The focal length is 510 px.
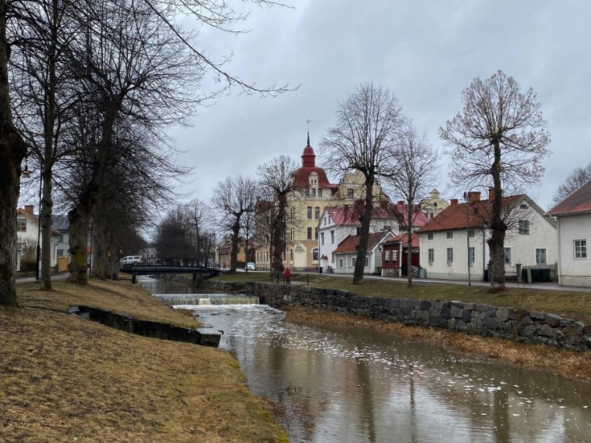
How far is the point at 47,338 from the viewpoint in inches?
283

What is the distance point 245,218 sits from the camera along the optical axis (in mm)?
57964

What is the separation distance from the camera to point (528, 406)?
10571mm

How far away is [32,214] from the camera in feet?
202

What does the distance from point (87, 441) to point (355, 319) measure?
75.2ft

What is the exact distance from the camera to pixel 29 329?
24.3ft

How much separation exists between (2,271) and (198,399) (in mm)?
4521

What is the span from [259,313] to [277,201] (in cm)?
1857

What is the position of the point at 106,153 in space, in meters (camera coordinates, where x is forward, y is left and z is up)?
(18.84, 7.14, 2.55)

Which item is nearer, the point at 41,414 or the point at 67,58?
the point at 41,414

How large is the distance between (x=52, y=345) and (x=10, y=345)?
0.76 meters

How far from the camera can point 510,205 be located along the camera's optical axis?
82.3ft

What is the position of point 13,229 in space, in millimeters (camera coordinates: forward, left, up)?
(9016, 5146, -147)

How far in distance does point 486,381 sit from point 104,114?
10796mm

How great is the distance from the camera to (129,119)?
12.1 m

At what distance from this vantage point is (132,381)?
21.5 ft

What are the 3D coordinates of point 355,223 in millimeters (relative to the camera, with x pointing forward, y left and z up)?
(59760, -7044, -288)

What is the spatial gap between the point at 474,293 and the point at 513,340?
5454mm

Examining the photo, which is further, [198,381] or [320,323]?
[320,323]

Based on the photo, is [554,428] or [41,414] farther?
[554,428]

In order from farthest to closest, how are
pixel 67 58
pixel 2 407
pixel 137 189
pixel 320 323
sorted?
pixel 320 323
pixel 137 189
pixel 67 58
pixel 2 407

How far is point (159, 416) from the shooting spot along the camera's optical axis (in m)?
5.55

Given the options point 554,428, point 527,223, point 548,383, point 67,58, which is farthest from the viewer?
point 527,223
